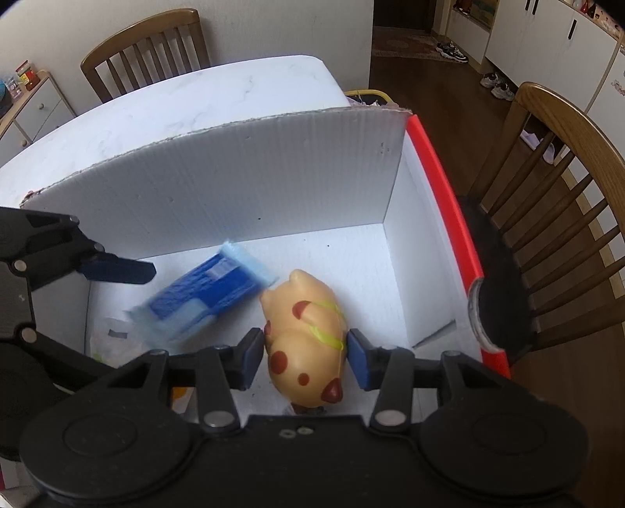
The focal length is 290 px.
real distance the spot at pixel (390, 58) to the spotted toy at (303, 336) (cm): 234
depth of the spotted toy at (303, 336) (cm): 13
the spot at pixel (289, 138) camera range (cm): 14
depth reading for the spot at pixel (459, 70) (cm): 165
lens-to-spot at pixel (500, 57) distance (cm): 130
